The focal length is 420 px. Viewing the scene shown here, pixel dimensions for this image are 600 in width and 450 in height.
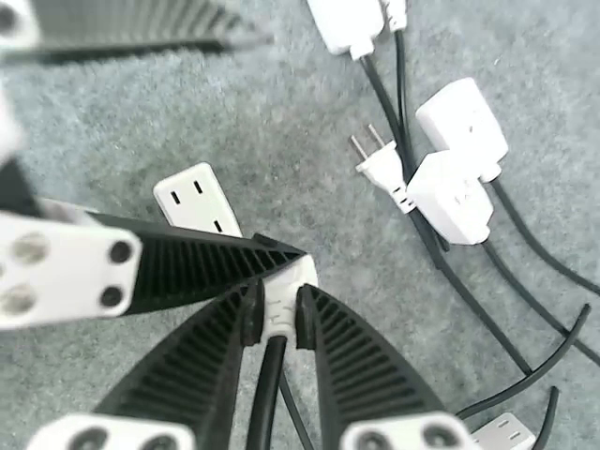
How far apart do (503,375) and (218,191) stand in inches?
8.18

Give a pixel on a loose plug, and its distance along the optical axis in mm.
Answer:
[380, 164], 236 mm

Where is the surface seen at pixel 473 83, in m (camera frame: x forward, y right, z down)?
(0.234, 0.091, -0.078)

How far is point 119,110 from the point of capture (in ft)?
0.730

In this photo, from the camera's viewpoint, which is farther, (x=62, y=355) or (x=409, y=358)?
(x=409, y=358)

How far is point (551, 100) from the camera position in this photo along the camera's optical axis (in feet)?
0.856

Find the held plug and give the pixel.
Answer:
(282, 286)

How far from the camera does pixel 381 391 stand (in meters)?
0.089

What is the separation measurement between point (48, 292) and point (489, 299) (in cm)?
24.1

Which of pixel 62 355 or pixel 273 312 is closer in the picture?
pixel 273 312

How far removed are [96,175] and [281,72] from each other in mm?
114

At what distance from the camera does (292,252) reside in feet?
0.537

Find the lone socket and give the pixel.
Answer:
(198,199)

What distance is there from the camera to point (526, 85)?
0.846 ft

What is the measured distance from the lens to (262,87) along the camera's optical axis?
0.233 m

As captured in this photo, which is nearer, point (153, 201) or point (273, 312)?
point (273, 312)

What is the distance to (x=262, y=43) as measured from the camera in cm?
23.2

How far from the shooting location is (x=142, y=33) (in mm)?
100

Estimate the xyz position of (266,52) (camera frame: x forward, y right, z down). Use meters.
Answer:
(0.233, -0.023, -0.095)

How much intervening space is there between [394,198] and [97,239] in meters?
0.173
